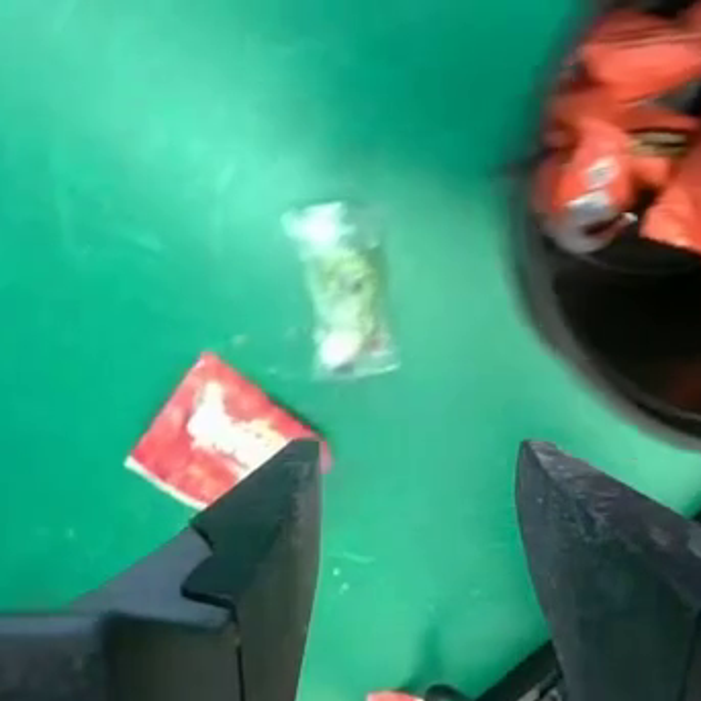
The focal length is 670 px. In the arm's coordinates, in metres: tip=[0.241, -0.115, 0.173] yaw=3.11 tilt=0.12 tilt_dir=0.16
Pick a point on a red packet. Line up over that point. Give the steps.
Red packet: pixel (209, 428)
Spot straight below the gripper: (448, 250)
Offset right in the image ≈ -0.105 m
Offset up in the image ≈ -0.083 m
Image right, in the arm's axes = (cos(yaw), sin(yaw)) = (cos(3.11), sin(3.11)) = (-1.000, 0.032)
Image up, in the arm's axes = (-sin(yaw), cos(yaw)) = (-0.032, -1.000)
Move = offset right · image right + offset up · image up = -0.105 · (-1.000, 0.032) + (-0.083) · (-0.032, -1.000) = (0.108, 0.080) m
New position = tip + move = (0.241, -0.115) + (0.108, 0.080) = (0.349, -0.035) m
Distance to move = √(0.108² + 0.080²) = 0.134 m
Lined up already (within 0.02 m)? 0.134 ≥ 0.02, so no
